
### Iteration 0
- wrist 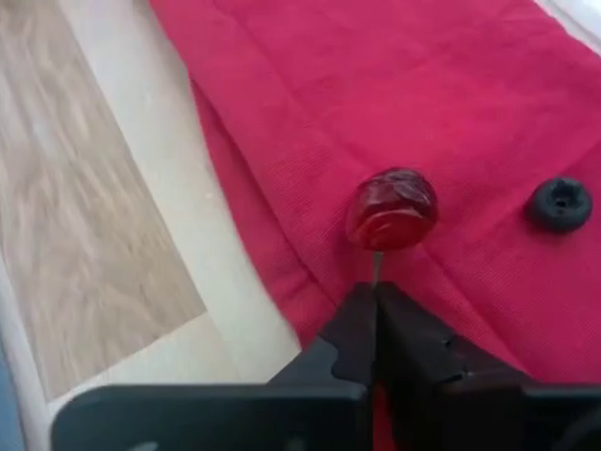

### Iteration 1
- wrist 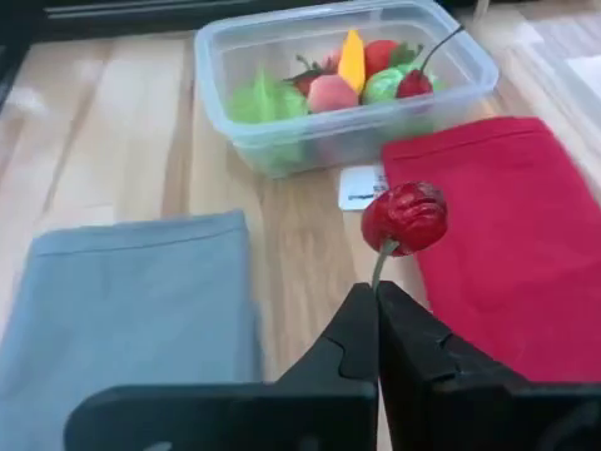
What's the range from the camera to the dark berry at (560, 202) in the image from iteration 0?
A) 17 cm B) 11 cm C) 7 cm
B

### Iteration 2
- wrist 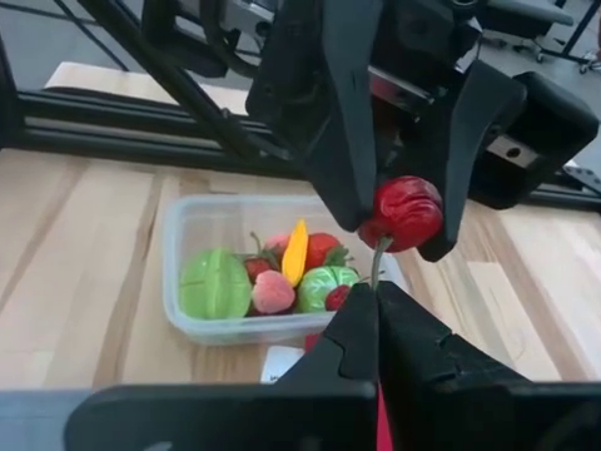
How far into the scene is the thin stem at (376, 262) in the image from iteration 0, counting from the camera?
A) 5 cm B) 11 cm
B
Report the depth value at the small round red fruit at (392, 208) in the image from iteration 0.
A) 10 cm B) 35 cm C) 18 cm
A

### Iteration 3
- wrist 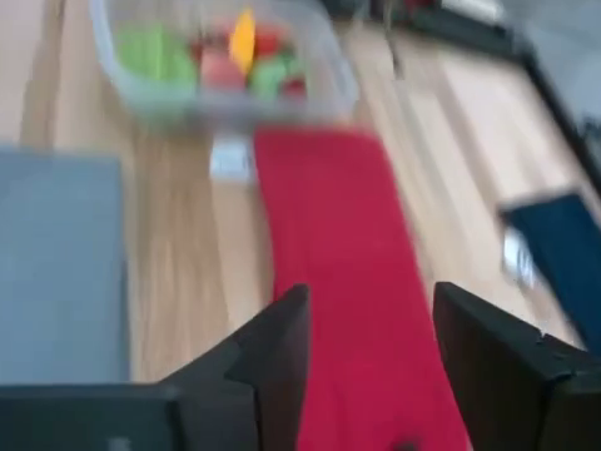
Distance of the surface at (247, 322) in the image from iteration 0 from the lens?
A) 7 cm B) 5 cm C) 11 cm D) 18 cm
C

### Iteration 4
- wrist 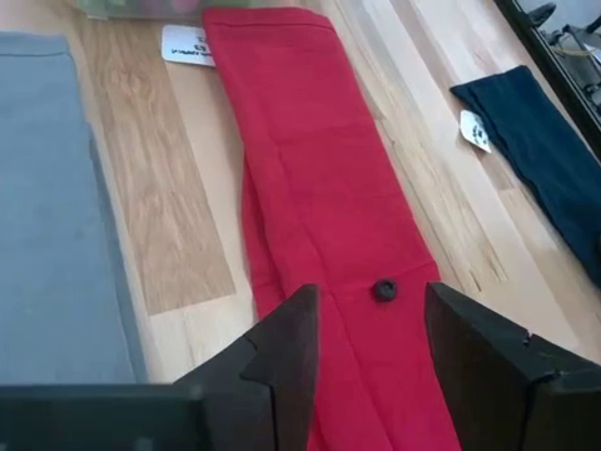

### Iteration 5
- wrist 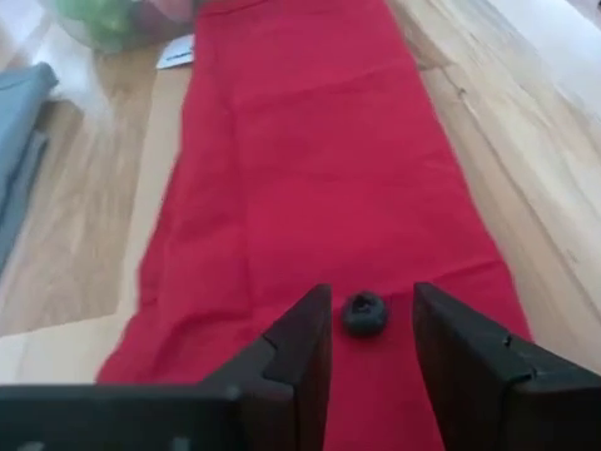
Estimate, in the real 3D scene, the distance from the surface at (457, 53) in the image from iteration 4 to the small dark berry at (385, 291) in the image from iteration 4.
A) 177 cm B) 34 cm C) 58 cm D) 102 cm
B
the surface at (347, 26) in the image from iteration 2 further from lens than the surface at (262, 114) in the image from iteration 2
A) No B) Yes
A
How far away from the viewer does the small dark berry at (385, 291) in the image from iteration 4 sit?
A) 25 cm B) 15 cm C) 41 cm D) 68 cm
A
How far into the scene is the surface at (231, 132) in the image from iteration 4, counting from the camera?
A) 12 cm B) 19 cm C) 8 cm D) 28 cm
D
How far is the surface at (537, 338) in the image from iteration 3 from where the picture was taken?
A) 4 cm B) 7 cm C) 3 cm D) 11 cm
B
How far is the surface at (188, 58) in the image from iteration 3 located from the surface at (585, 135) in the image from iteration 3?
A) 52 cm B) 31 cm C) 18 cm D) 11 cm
A
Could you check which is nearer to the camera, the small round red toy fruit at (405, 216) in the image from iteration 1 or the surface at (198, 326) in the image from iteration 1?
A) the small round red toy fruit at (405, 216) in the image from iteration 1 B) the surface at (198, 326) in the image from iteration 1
A
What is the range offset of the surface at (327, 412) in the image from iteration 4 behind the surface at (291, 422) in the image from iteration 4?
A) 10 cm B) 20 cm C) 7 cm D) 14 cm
D
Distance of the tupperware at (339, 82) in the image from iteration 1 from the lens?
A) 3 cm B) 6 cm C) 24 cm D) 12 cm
C
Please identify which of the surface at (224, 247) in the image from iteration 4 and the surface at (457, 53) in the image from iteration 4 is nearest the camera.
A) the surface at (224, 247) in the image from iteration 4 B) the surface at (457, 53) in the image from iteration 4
A
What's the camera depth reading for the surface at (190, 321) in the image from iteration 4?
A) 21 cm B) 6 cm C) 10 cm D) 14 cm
A
